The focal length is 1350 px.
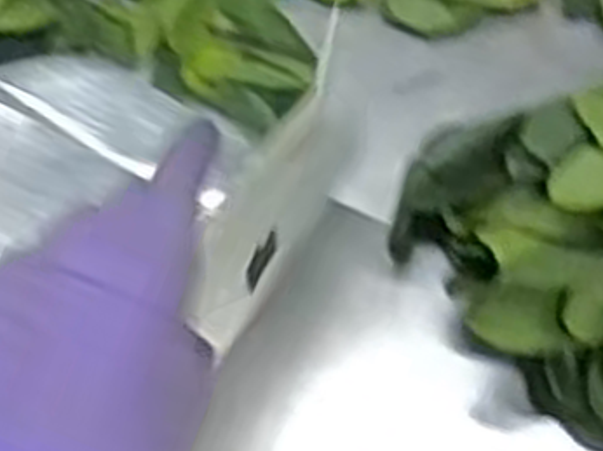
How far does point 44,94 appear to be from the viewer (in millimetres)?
674

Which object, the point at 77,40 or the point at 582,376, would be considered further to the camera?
the point at 77,40

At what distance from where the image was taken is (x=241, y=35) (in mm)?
692

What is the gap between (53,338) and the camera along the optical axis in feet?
1.359

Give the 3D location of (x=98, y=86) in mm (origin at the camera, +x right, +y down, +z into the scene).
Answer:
(-102, -70, 683)

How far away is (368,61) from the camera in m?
0.700

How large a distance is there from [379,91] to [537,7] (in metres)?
0.101

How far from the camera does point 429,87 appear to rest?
69.2 cm

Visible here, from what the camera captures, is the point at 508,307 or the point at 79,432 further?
the point at 508,307

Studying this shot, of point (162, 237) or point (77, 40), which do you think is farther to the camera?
point (77, 40)

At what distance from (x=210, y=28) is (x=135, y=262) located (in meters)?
0.292

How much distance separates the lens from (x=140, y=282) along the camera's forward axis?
1.398 feet

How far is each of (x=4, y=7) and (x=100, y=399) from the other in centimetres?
31.7

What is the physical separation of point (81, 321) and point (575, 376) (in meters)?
0.256

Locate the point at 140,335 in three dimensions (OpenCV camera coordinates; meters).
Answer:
(-0.049, 0.034, 0.419)

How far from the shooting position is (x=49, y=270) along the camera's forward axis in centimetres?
43.2

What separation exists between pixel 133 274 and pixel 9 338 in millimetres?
42

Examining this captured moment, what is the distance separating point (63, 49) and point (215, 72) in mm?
82

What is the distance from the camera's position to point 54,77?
0.679 meters

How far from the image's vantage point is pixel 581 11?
701 mm

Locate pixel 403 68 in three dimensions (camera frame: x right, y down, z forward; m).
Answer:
(0.053, -0.081, 0.697)

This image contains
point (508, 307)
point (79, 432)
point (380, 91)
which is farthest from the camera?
point (380, 91)

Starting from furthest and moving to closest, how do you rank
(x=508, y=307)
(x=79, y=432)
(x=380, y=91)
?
1. (x=380, y=91)
2. (x=508, y=307)
3. (x=79, y=432)
